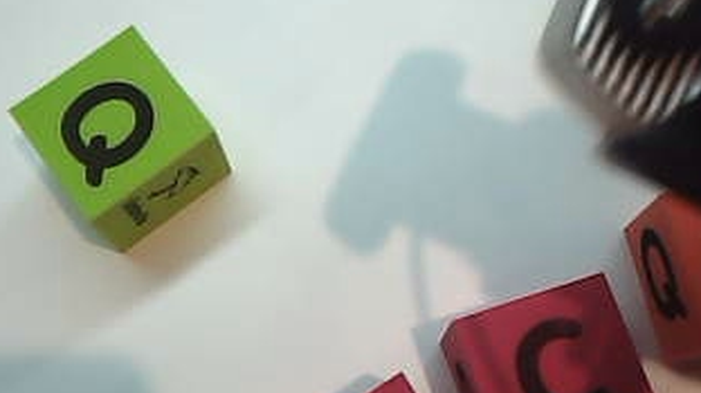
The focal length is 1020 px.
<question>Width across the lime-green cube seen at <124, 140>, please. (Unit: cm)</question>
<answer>5.1 centimetres</answer>
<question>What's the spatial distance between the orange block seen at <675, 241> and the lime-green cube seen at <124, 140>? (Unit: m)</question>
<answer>0.184 metres</answer>
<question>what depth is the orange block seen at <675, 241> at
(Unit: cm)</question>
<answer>33.0 centimetres</answer>
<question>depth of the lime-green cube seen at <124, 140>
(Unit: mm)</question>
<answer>342 millimetres</answer>
